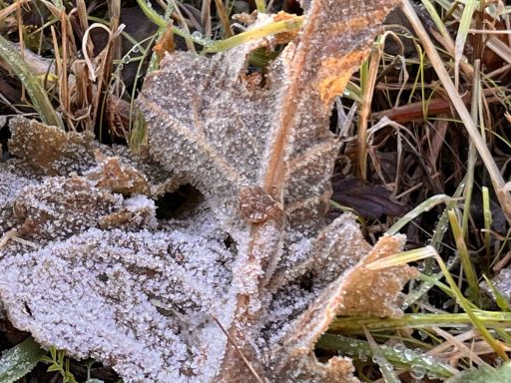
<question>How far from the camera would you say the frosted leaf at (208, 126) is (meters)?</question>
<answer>0.335</answer>
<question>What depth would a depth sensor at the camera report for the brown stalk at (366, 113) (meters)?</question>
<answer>0.343</answer>
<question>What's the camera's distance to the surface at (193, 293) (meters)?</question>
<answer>0.321</answer>
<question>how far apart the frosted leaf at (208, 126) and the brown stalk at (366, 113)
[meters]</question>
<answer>0.052</answer>
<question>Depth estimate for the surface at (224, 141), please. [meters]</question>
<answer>0.333</answer>
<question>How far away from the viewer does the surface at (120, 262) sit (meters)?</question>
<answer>0.326</answer>
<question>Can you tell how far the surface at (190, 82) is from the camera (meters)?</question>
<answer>0.337</answer>
